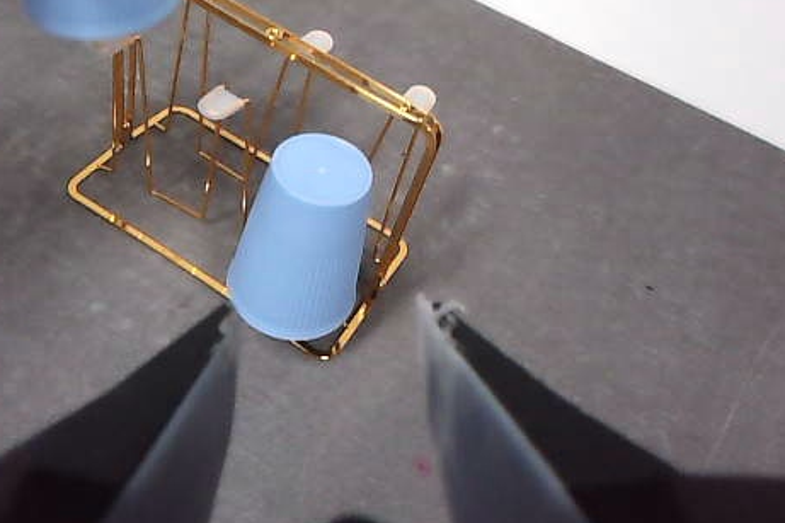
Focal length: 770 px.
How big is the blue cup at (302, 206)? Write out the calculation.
True size: about 12.5 cm
Edge pixels: (283, 338), (314, 133)
Apparent size = sqrt((314 - 283)^2 + (338 - 133)^2) = 207 px
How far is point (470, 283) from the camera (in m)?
0.572
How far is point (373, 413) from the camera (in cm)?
48.2
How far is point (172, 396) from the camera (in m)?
0.094
